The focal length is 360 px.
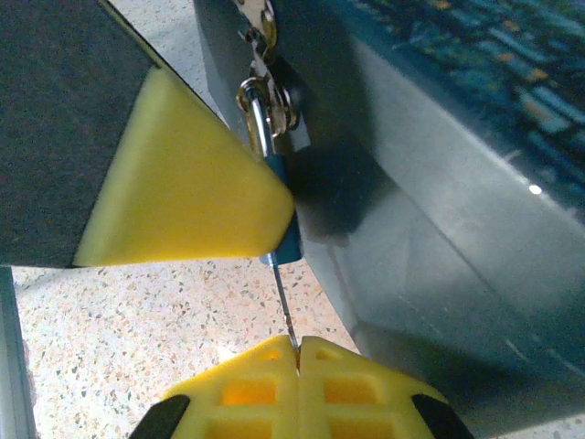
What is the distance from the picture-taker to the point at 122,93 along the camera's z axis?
0.057 m

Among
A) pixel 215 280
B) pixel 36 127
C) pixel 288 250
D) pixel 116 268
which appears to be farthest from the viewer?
pixel 116 268

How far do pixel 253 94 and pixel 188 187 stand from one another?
0.032 meters

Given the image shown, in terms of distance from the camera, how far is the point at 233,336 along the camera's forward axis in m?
0.173

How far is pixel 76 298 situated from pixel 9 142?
0.679 ft

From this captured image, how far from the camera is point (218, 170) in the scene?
0.065 meters

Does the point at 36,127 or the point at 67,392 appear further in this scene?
the point at 67,392

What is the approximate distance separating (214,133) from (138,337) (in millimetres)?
168

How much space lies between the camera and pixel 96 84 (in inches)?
2.16

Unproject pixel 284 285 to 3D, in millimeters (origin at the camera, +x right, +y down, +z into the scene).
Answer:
(-4, 30, 173)

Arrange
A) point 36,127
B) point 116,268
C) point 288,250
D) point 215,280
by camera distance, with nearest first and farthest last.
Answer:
point 36,127 < point 288,250 < point 215,280 < point 116,268

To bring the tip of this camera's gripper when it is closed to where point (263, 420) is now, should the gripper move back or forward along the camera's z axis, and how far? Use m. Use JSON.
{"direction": "back", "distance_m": 0.035}

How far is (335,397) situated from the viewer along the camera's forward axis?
0.071 meters

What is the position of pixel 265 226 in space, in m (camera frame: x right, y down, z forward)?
(-0.006, 0.001, 0.076)

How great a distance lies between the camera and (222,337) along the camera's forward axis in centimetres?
17.5

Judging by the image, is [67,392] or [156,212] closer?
[156,212]

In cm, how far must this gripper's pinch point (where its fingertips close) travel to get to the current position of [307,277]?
7.8

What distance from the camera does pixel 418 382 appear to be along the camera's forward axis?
6.7 centimetres

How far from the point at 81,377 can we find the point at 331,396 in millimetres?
188

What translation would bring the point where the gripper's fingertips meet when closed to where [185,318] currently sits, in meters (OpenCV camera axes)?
(-0.059, 0.016, 0.095)

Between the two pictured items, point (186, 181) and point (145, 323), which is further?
point (145, 323)

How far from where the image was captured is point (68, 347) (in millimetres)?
212

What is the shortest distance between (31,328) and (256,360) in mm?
227

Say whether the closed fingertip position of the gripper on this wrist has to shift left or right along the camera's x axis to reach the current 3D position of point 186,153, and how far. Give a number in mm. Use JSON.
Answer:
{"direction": "left", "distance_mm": 20}

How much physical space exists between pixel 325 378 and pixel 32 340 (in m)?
0.237

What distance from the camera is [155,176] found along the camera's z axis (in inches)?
2.37

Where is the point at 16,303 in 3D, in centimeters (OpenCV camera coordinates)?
(-19.4, 5.6, 24.8)
